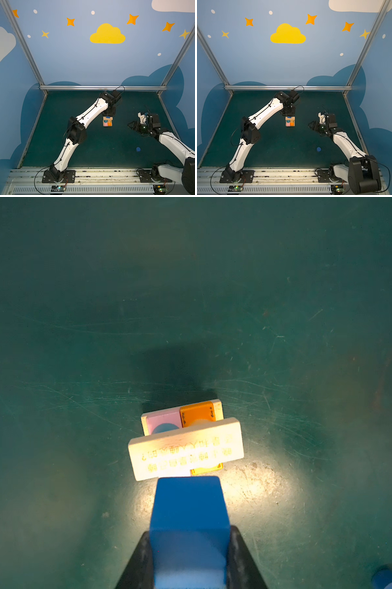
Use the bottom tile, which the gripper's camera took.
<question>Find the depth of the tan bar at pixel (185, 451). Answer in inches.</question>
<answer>Around 5.7 inches.</answer>
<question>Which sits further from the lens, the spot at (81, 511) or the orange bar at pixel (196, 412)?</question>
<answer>The more distant is the spot at (81, 511).</answer>
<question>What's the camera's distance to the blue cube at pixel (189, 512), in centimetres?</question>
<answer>Roughly 8.6 centimetres.</answer>
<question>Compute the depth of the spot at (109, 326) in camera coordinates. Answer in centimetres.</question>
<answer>Maybe 20.3 centimetres.</answer>
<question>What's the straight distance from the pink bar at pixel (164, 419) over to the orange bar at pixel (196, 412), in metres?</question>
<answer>Estimated: 0.030 metres.</answer>
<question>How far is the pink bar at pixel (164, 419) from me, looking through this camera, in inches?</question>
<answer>7.6 inches from the camera.</answer>
